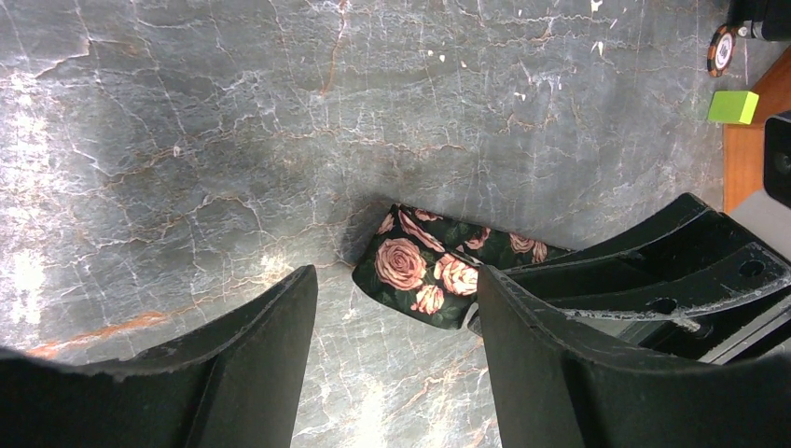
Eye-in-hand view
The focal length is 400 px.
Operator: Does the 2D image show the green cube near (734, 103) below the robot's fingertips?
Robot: No.
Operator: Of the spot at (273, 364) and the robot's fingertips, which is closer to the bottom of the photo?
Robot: The spot at (273, 364) is nearer the bottom of the photo than the robot's fingertips.
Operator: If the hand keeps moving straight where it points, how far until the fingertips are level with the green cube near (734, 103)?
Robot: The along-axis distance from the fingertips to the green cube near (734, 103) works out to 0.211 m.
